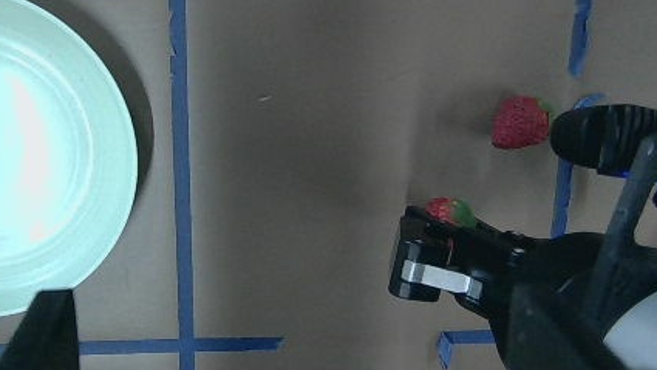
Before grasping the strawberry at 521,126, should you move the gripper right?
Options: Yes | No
Yes
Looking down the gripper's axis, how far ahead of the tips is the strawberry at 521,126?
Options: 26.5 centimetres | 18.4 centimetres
26.5 centimetres
